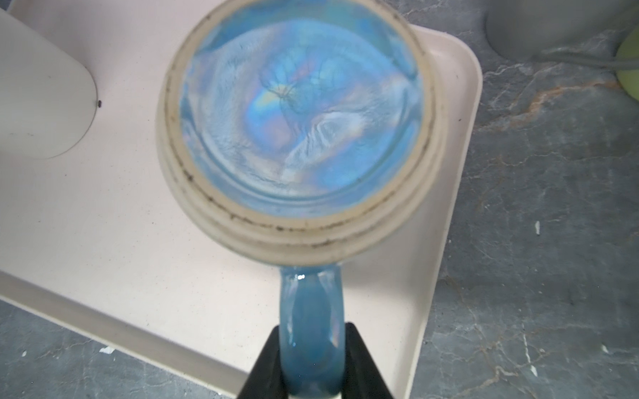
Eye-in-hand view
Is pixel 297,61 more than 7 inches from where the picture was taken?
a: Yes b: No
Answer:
b
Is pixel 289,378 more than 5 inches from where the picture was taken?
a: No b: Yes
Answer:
a
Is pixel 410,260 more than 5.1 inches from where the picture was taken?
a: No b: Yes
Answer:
b
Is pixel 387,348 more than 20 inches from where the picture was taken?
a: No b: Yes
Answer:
a
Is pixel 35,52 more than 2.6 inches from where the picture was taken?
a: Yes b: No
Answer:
a
